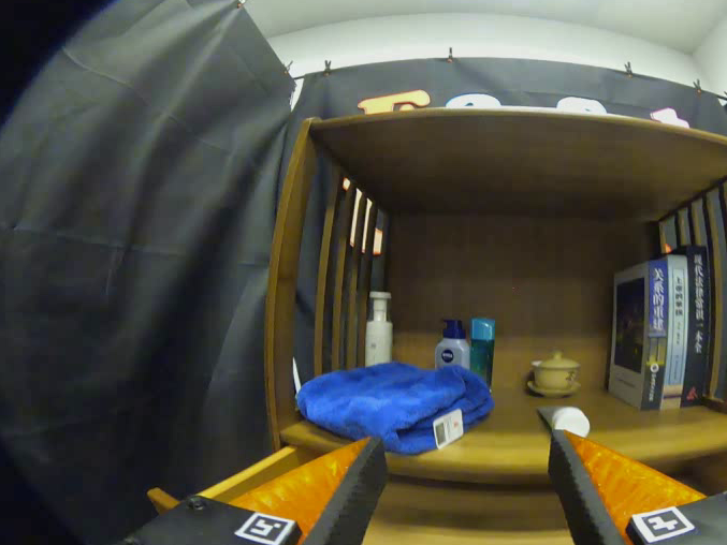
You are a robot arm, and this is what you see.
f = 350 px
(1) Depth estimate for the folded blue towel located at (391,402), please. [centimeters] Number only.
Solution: 30.3
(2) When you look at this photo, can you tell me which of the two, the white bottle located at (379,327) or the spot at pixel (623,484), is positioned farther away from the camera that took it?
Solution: white bottle located at (379,327)
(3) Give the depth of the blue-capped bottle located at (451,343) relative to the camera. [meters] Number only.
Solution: 0.590
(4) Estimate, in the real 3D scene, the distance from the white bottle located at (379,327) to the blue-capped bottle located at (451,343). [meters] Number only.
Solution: 0.131
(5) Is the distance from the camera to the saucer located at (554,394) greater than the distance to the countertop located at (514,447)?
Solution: Yes.
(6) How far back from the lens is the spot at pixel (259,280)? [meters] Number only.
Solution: 1.262
